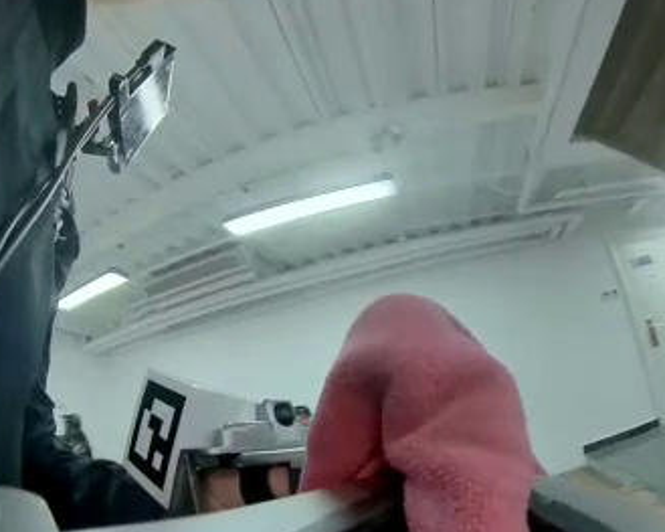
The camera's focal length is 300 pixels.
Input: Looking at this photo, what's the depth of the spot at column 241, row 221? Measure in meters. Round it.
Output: 2.26
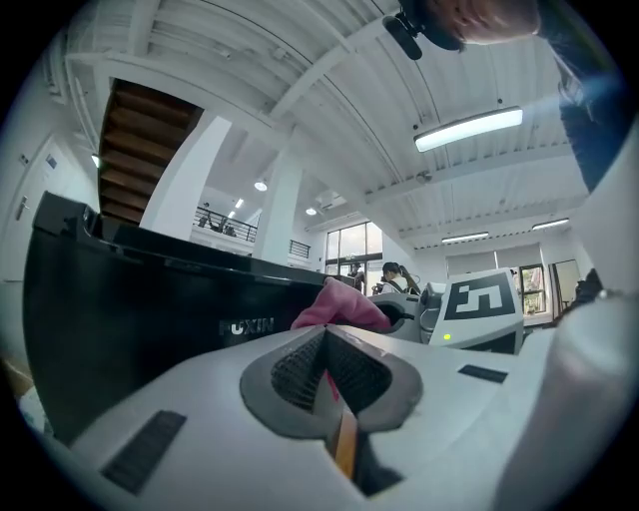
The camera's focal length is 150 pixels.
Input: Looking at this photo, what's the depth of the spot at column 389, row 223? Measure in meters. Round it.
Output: 3.31
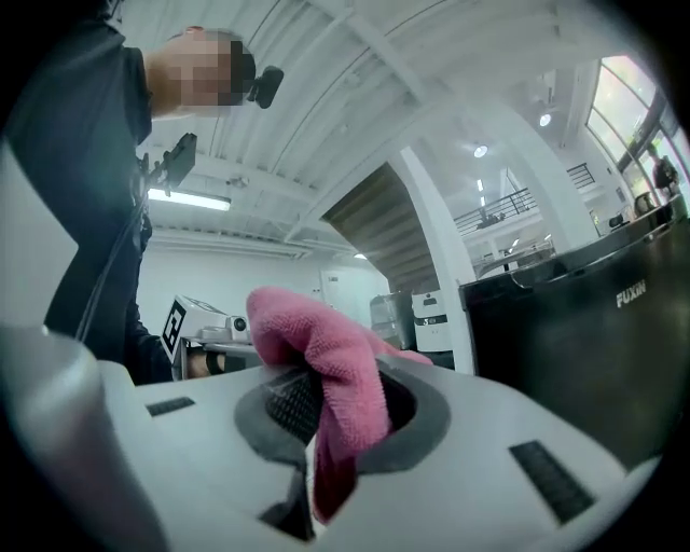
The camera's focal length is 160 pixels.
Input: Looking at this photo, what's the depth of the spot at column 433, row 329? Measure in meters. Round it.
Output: 1.75
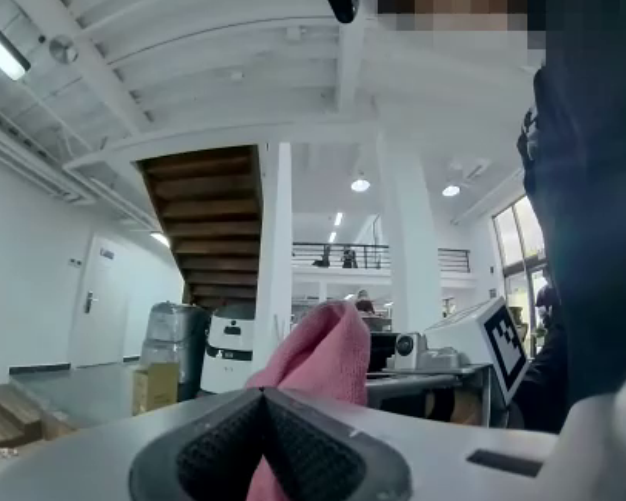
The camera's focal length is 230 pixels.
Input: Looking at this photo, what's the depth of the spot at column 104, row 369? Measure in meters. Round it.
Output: 2.22
